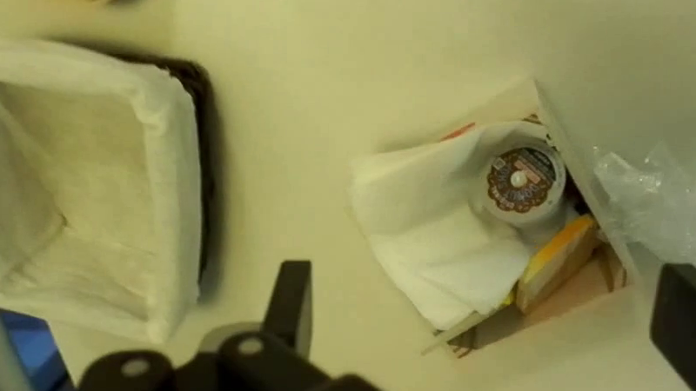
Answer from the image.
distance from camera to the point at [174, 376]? About 0.109 m
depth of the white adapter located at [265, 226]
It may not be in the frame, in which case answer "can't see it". can't see it
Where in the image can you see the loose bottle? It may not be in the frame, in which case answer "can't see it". can't see it
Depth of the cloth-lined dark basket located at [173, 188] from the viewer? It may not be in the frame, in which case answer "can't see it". About 0.367 m
